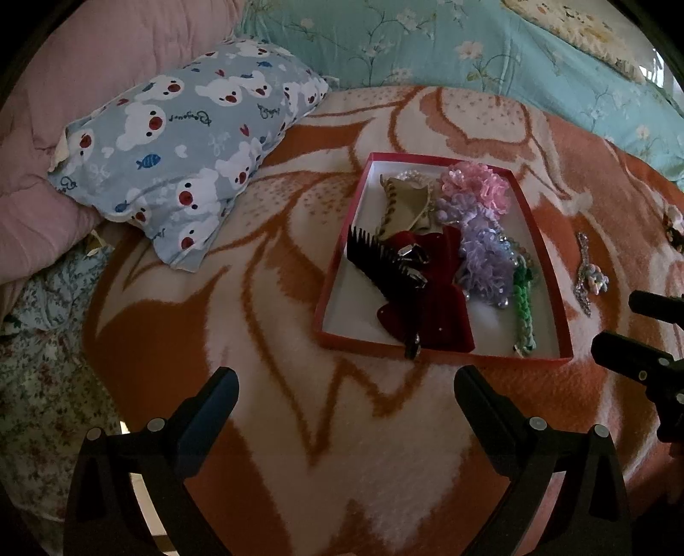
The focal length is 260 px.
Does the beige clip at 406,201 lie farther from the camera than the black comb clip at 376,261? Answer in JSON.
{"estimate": true}
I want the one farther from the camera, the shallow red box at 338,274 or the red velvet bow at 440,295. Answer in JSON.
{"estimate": "shallow red box"}
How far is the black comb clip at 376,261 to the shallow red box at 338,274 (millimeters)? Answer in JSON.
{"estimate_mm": 41}
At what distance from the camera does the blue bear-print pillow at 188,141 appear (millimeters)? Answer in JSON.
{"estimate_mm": 252}
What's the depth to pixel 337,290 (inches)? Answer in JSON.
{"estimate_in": 9.3}
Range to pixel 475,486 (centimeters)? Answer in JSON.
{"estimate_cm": 12.8}
